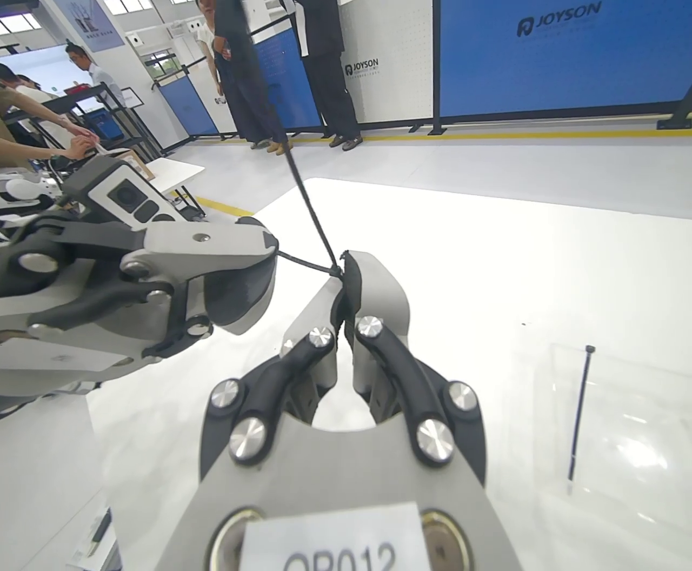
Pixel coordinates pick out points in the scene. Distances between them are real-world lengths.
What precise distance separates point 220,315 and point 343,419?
7.04 inches

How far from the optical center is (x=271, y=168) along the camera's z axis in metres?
2.63

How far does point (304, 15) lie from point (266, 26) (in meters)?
1.11

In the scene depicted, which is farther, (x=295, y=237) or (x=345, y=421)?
(x=295, y=237)

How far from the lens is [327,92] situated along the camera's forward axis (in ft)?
7.06

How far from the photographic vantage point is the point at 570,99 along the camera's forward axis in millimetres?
1618

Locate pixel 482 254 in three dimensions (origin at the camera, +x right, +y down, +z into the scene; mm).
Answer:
(175, -26, 326)

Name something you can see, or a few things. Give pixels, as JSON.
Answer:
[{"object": "black zip tie", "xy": [307, 201]}, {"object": "short stretch", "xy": [301, 261]}, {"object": "clear plastic sheet", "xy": [627, 432]}]

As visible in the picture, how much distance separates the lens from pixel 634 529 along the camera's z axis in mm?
148

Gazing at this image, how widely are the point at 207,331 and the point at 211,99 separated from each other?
4.76m

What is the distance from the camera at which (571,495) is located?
0.17 metres

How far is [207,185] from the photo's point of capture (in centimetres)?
278.1

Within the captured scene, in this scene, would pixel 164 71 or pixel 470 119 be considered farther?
pixel 164 71

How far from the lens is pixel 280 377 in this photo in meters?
0.07

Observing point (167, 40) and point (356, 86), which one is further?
point (167, 40)

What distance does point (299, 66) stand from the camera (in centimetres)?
253.5

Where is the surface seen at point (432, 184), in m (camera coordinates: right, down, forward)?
(0.561, -0.614, 1.670)

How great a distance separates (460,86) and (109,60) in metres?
4.37
